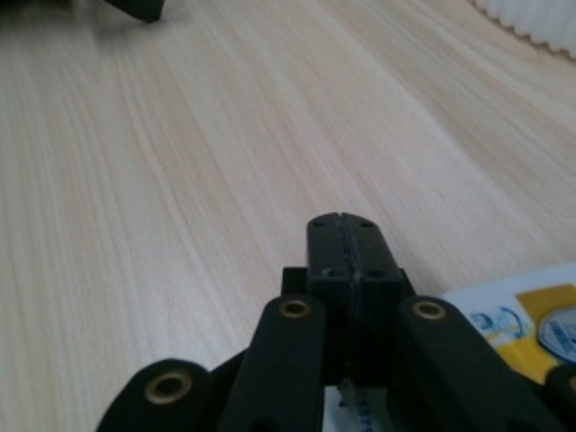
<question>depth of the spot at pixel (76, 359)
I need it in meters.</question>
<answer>0.138 meters</answer>
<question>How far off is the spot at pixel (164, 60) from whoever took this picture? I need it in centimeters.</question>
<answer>20.5 centimeters</answer>
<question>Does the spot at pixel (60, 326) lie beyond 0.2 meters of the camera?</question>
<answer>no</answer>
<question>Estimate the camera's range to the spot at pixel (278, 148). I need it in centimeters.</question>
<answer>16.1 centimeters</answer>
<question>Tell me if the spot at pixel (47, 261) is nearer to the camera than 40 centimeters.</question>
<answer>yes</answer>
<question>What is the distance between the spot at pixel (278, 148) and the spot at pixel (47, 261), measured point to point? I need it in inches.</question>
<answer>4.1 inches</answer>
